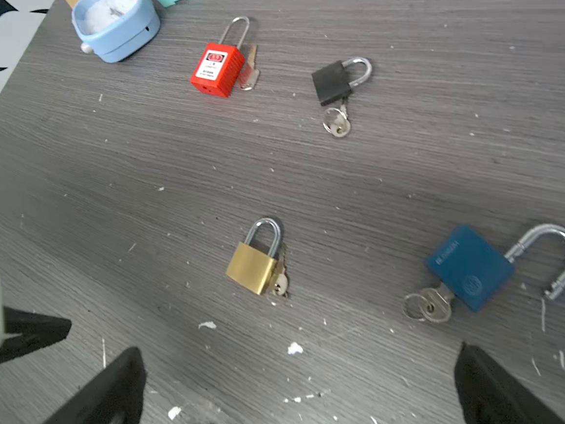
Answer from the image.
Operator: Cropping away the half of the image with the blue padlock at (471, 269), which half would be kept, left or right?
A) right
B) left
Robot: B
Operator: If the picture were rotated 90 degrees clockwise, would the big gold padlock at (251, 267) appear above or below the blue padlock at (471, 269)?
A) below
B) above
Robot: B
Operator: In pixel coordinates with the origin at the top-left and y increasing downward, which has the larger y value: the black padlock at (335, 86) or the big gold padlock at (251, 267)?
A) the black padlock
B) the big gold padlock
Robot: B
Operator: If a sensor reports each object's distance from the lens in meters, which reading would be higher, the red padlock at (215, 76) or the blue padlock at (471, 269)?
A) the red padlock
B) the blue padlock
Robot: A
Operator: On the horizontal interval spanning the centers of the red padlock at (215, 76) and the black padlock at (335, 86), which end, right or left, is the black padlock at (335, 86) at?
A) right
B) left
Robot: A
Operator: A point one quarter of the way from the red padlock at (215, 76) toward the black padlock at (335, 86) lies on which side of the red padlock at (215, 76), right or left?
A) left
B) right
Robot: B
